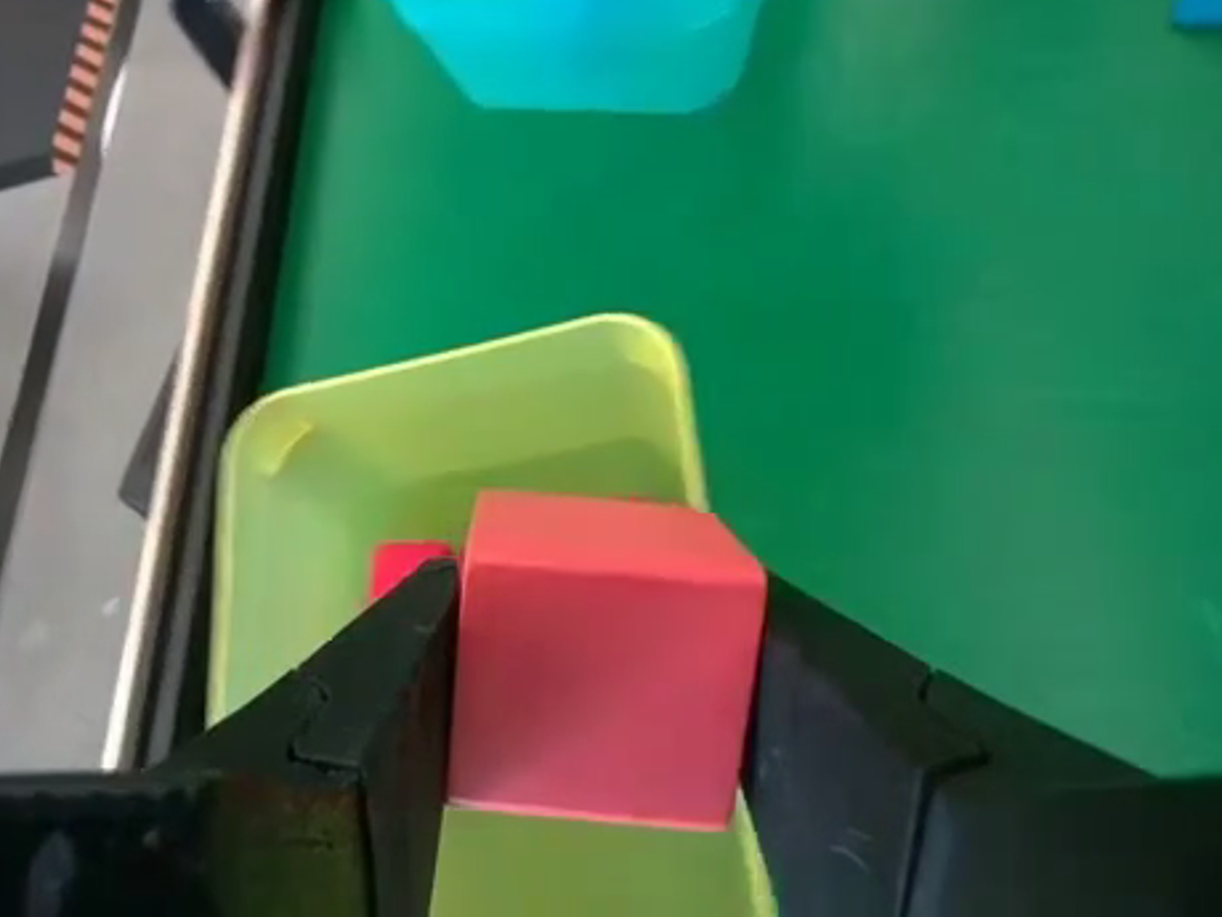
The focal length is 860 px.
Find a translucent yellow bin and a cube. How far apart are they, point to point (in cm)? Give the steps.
Translucent yellow bin: pixel (545, 410), depth ≈ 24.9 cm
Cube: pixel (612, 586), depth ≈ 8.5 cm
Difference in the image plane ≈ 2.4 cm
Depth difference = 24.9 - 8.5 = 16.4 cm
Straight-line distance = √(difference in the image plane² + depth difference²) = √(2.4² + 16.4²) = 16.6 cm
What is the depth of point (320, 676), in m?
0.07
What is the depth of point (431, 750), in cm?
8.2
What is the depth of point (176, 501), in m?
0.31
